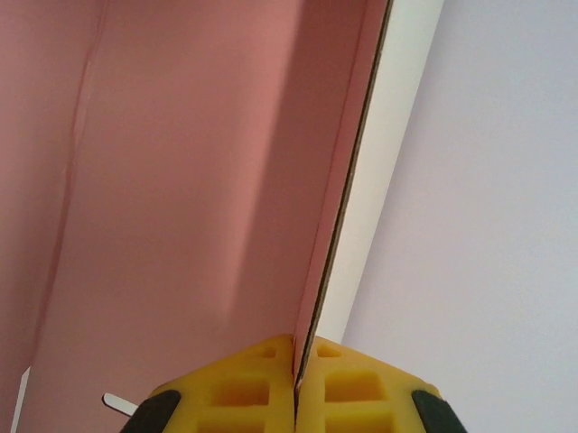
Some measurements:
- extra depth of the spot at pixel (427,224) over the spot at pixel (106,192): 0.376 m
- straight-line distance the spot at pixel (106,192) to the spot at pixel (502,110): 0.489 m
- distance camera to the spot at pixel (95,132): 0.134 m
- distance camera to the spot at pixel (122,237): 0.136 m
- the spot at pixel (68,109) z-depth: 0.129 m
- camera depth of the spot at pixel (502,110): 0.455 m
